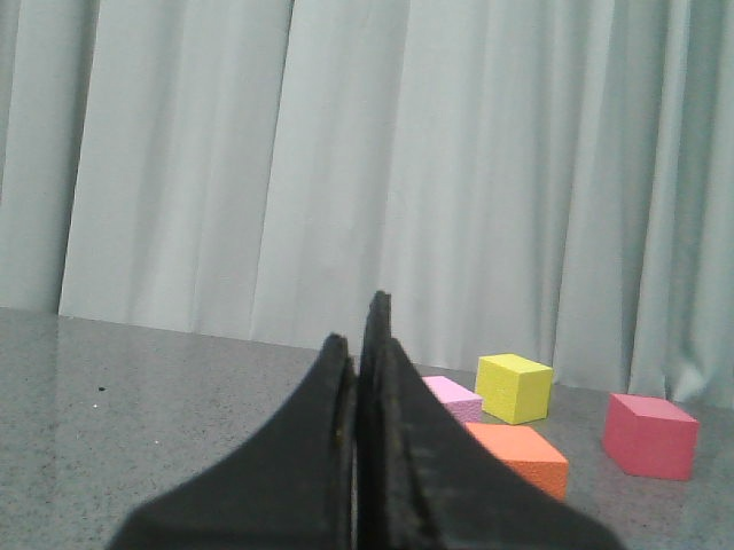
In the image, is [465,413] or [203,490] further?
[465,413]

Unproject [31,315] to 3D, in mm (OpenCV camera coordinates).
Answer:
(-493, 97, 831)

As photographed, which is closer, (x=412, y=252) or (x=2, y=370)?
(x=2, y=370)

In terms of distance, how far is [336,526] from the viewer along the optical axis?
0.201ft

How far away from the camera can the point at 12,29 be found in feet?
2.72

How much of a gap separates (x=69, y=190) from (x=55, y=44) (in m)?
0.21

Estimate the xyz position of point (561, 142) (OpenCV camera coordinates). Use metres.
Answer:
(0.270, -0.150, 0.790)

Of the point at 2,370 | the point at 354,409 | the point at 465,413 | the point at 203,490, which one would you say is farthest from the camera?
the point at 2,370

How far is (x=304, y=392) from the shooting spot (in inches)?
3.73

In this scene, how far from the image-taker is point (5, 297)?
2.812 ft

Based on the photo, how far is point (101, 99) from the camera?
82.4 centimetres

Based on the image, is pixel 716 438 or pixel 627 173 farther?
pixel 627 173

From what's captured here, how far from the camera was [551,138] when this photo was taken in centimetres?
79.3

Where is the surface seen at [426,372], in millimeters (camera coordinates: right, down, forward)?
(81, 173, 789)

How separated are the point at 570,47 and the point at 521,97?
0.09m

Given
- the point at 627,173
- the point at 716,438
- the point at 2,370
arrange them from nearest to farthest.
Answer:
the point at 2,370 < the point at 716,438 < the point at 627,173

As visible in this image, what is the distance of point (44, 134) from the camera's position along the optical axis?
0.83 metres

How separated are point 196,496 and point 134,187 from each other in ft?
2.78

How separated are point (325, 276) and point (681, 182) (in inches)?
20.42

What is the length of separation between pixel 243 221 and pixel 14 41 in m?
0.43

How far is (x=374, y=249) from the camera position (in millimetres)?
815

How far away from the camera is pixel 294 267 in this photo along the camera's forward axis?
818 millimetres
